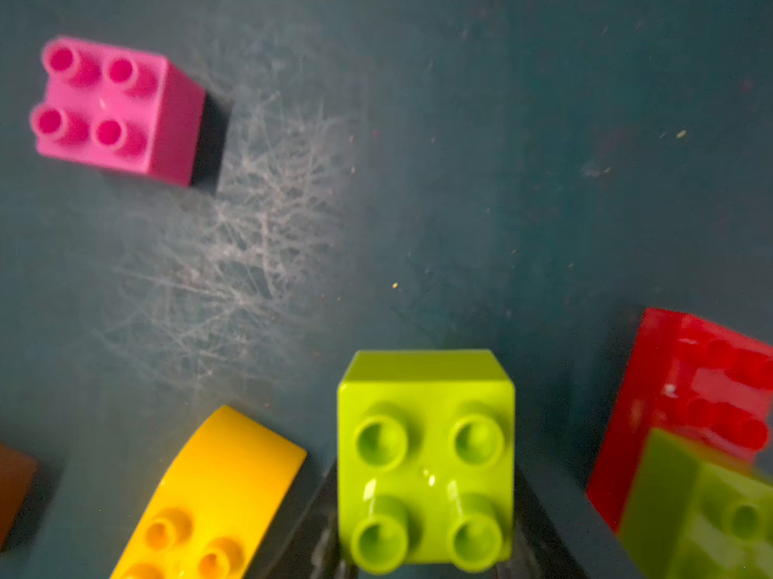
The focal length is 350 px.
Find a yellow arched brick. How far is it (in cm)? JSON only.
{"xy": [223, 492], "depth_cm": 10.1}
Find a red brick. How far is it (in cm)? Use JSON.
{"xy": [694, 389], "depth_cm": 10.2}
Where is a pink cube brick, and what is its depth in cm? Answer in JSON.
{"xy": [115, 108], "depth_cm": 10.2}
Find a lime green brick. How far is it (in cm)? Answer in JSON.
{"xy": [425, 461], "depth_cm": 6.6}
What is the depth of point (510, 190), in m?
0.12
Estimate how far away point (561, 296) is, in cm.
12.1
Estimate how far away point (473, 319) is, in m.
0.12
